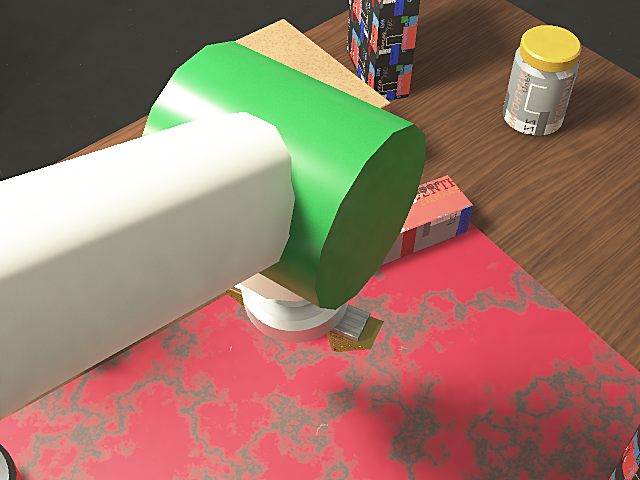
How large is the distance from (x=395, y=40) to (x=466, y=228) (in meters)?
0.202

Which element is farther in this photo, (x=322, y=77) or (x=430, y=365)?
(x=322, y=77)

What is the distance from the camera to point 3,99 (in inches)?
84.69

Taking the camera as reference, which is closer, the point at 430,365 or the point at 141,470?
the point at 141,470

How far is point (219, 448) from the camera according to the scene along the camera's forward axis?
2.203 feet

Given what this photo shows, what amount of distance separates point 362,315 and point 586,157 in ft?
1.312

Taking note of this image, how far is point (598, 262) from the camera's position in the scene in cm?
79.8

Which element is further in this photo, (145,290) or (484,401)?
(484,401)

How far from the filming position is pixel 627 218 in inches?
32.77

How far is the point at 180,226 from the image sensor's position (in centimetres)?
35.4

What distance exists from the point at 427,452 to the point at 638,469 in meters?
0.153

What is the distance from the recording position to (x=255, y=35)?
0.863 meters

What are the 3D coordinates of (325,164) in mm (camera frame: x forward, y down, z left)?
(411, -34, -2)

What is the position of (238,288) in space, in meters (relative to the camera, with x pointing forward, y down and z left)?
(0.598, 0.032, 0.054)

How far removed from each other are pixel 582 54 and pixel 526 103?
0.541 feet

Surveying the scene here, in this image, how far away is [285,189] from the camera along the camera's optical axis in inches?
16.08

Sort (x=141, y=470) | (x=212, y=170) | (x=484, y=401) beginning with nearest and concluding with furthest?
1. (x=212, y=170)
2. (x=141, y=470)
3. (x=484, y=401)

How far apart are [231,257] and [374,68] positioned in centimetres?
55.1

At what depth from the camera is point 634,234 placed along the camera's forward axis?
820 mm

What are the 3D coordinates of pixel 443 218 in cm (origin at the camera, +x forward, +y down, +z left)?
(78.1, -1.9, -10.7)

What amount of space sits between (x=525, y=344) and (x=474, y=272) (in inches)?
3.21

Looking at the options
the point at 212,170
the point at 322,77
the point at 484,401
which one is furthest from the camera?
the point at 322,77

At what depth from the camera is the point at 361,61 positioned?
936 millimetres
